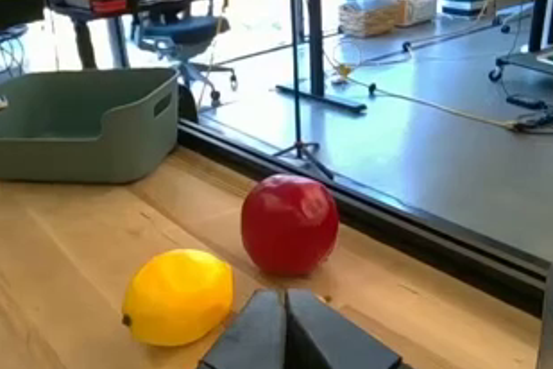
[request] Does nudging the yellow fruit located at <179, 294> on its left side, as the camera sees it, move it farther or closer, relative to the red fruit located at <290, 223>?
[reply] Closer.
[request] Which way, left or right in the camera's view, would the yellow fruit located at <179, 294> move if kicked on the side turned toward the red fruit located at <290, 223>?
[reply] Left.
